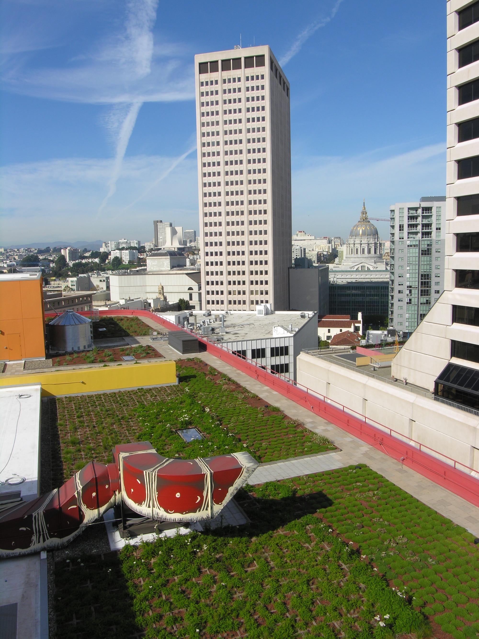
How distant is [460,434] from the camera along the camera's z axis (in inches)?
913

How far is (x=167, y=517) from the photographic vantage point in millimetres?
12141

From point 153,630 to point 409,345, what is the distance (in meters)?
24.8

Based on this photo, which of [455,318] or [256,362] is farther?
[256,362]

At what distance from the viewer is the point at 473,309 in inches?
1001

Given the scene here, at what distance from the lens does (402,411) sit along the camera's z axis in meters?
27.8

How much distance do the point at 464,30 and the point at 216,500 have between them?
27.0 meters

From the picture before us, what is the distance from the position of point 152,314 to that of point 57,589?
47.8 meters

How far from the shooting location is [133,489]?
1238 cm

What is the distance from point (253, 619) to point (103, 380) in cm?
1953

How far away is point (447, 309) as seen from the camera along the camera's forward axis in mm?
27203

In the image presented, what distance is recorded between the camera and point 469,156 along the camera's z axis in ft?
81.9

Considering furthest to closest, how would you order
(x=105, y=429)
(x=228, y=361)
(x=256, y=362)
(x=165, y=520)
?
(x=256, y=362)
(x=228, y=361)
(x=105, y=429)
(x=165, y=520)

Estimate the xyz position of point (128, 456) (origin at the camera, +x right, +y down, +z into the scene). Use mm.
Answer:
(-3102, 3813, 12930)

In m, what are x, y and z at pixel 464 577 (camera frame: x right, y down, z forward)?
(5.66, 6.50, 11.69)

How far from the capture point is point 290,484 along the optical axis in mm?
16438

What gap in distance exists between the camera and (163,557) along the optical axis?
1223 centimetres

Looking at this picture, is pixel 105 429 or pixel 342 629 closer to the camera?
pixel 342 629

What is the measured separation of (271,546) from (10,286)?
2565 cm

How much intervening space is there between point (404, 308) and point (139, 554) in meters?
72.7

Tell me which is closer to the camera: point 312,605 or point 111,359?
point 312,605

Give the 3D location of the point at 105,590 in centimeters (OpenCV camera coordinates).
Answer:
(-320, 650, 1112)

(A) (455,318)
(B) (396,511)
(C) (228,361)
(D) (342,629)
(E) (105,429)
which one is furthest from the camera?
(C) (228,361)
